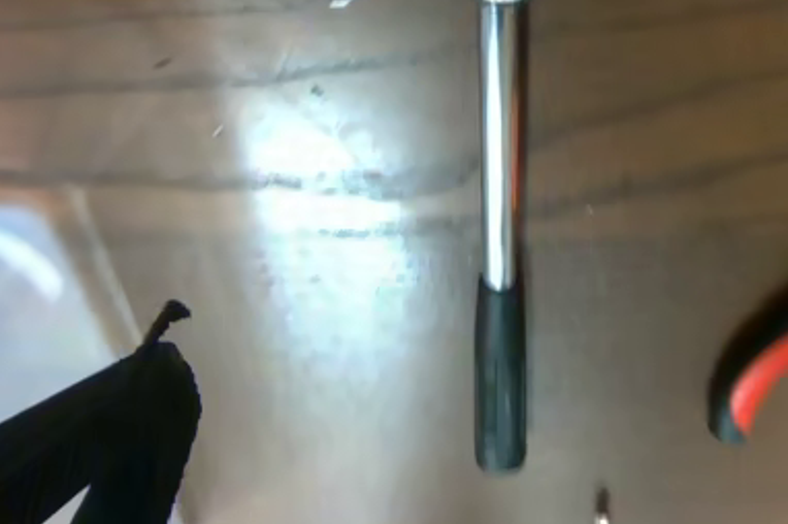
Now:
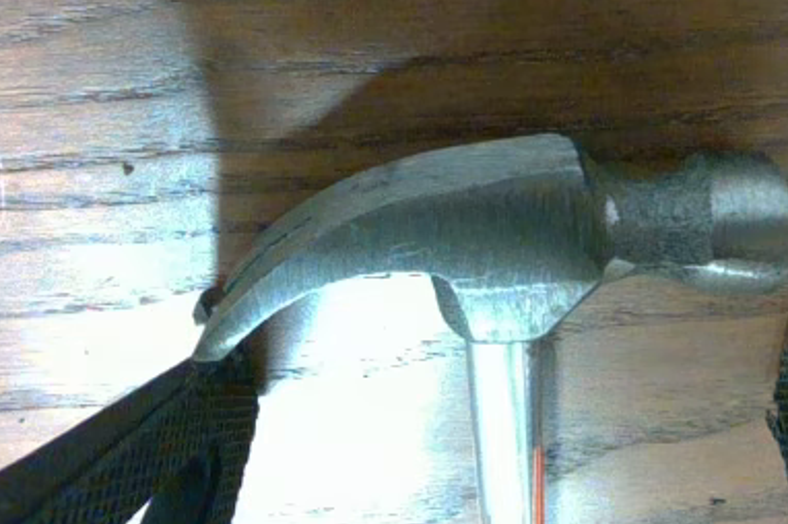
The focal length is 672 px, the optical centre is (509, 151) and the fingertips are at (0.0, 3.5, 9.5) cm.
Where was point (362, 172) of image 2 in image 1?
out of view
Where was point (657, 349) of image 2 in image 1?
[599, 53]
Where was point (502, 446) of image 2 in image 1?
[494, 80]
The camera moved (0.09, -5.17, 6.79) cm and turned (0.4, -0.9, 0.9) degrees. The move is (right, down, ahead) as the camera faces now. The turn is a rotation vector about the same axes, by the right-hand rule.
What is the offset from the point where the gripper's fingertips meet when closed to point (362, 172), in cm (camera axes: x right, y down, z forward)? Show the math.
In image 1: out of view, so can't triangulate
Depth ≈ 7.6 cm
Right of the camera = (x - centre x) × depth / focal length = (362 - 509) × 7.6 / 672 = -1.7 cm
Down from the camera = (y - centre y) × depth / focal length = (172 - 151) × 7.6 / 672 = 0.2 cm
Offset = (right, down, depth) - fingertips = (-1.7, 0.2, 7.6) - (0.0, 3.5, 9.5) = (-1.7, -3.3, -1.9) cm
Between the fingers? no
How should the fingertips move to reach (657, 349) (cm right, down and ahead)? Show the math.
In image 1: (599, 53)
Lens distortion: small
Without the rotation = (599, 53) rotated by (-0.4, 0.9, -0.9) degrees = (608, 56)
Disparity in y = 56 - 349 = -293 px
Pixels from centre = 56 - 151 = -95 px
Depth = (focal length × move down - pixels from centre × move ahead) / disparity = (672 × (-5.17) - (-95) × 6.79) / (-293) = (-3474.24 - (-645.05)) / (-293) = -2829.19 / (-293) = 9.7 cm
Right of the camera = (x - centre x) × depth / focal length = (657 - 509) × 9.7 / 672 = 2.1 cm
Down from the camera = (y - centre y) × depth / focal length = (349 - 151) × 9.7 / 672 = 2.9 cm
Offset = (right, down, depth) - fingertips = (2.1, 2.9, 9.7) - (0.0, 3.5, 9.5) = (2.1, -0.6, 0.2) cm
Between the fingers? maybe
